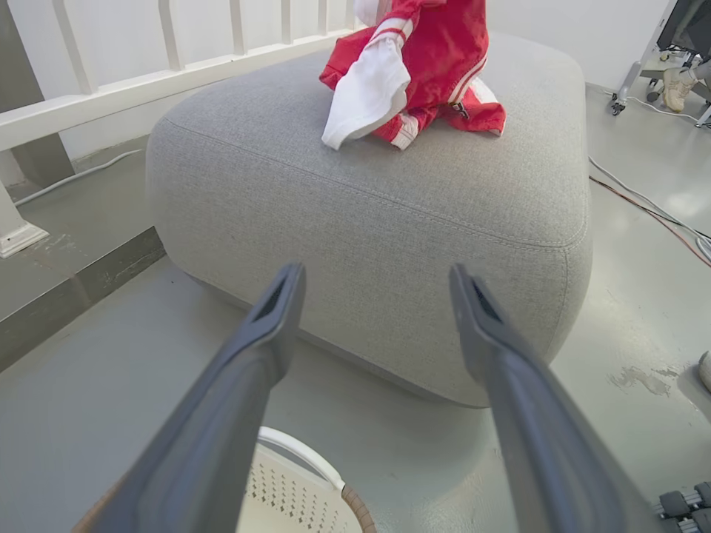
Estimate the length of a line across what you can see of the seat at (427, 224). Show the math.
Real size ≈ 52.0 cm
Endpoints: (165, 249), (592, 210)
Size in pixels = sqrt((592 - 165)^2 + (249 - 210)^2) = 429 px
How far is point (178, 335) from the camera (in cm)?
55.4
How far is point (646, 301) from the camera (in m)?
0.754
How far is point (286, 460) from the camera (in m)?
0.328
